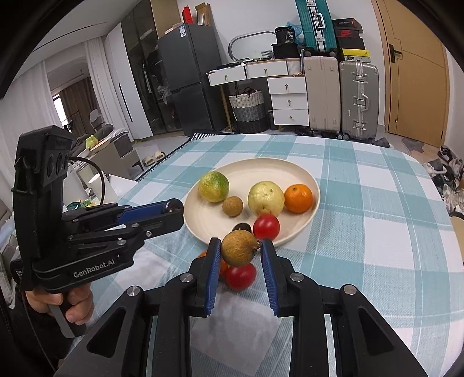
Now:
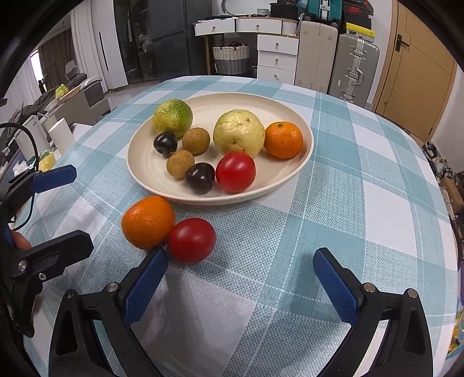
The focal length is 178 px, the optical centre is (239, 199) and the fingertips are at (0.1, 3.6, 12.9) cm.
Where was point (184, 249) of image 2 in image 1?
[235, 281]
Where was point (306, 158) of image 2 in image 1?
[315, 209]
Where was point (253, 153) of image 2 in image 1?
[277, 213]
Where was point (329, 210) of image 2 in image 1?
[334, 246]
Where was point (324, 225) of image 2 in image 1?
[331, 257]
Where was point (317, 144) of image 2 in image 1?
[326, 194]
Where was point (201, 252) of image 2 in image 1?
[247, 282]
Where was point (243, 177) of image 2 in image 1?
[271, 232]
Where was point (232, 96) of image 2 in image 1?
[256, 160]
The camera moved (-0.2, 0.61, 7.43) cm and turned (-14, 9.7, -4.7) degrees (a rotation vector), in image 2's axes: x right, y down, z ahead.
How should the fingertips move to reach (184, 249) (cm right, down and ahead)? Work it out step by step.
Same point in image 1: (235, 281)
Lens distortion: too large to triangulate
Estimated depth ≈ 11.0 cm
Right of the camera ≈ -3.7 cm
Down from the camera ≈ 3.3 cm
Offset = (right, down, depth) − fingertips = (-3.7, 3.3, 11.0) − (0.1, 3.6, 12.9) = (-3.8, -0.3, -1.9) cm
Between the fingers? maybe
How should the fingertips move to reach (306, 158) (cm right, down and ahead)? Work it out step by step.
Same point in image 1: (315, 209)
Lens distortion: small
With the camera's turn undone = (315, 209) rotated by (14, -9.7, 4.7) degrees = (283, 170)
Parallax in x = 283 − 306 = -23 px
Pixels from centre = 283 − 239 = 44 px
Depth = (focal length × move right − pixels from centre × move ahead) ÷ parallax = (178 × (-0.2) − 44 × 7.43) ÷ (-23) = (-35.6 − 326.92) ÷ (-23) = -362.52 ÷ (-23) = 15.8 cm
Right of the camera ≈ 6.4 cm
Down from the camera ≈ -3.9 cm
Offset = (right, down, depth) − fingertips = (6.4, -3.9, 15.8) − (0.1, 3.6, 12.9) = (6.3, -7.5, 2.9) cm
Between the fingers? no
